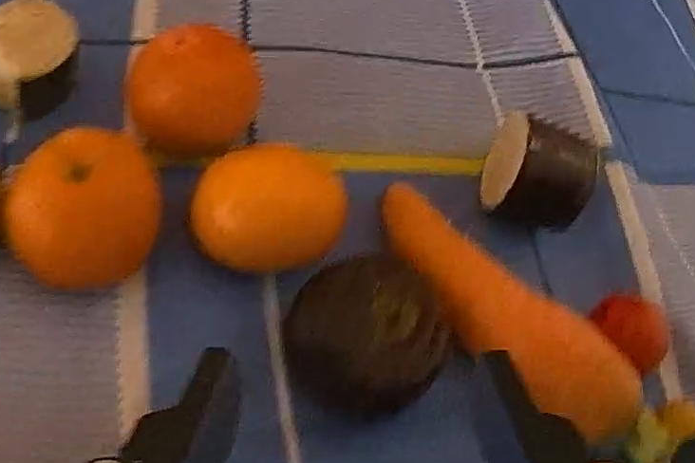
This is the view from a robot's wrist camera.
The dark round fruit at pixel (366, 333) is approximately 40 millimetres in width.
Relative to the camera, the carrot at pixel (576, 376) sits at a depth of 148 millimetres.
